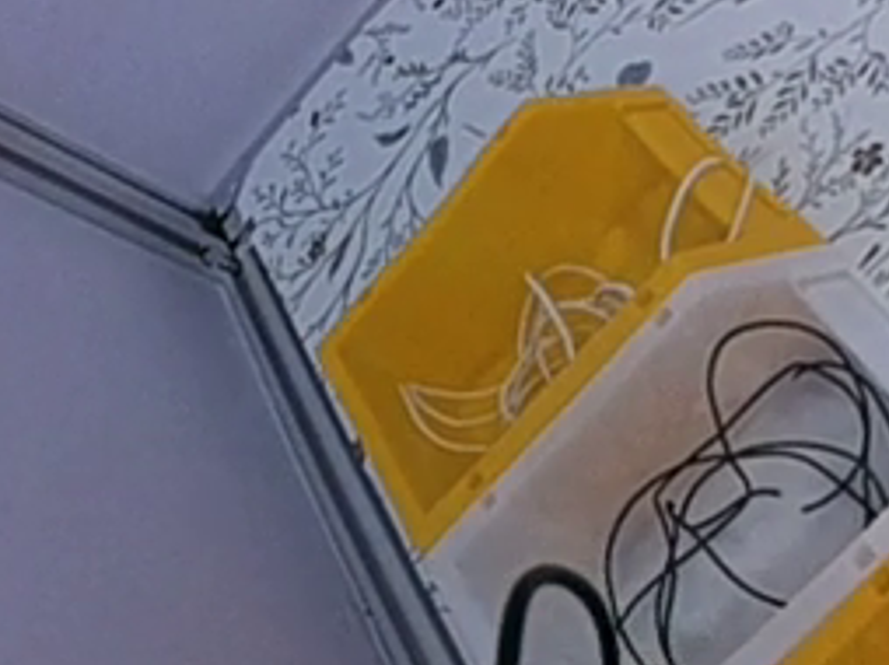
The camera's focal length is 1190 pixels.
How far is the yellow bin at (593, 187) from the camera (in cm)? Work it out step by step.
Real span ≈ 17.9 cm
Edges: (353, 423), (711, 143)
Span in the image = sqrt((711 - 353)^2 + (423 - 143)^2) = 454 px
Depth = focal length * real span / span in the image = 1190 * 17.9 / 454 = 46.9 cm
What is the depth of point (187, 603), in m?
0.502
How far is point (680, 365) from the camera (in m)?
0.402
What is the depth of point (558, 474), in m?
0.412
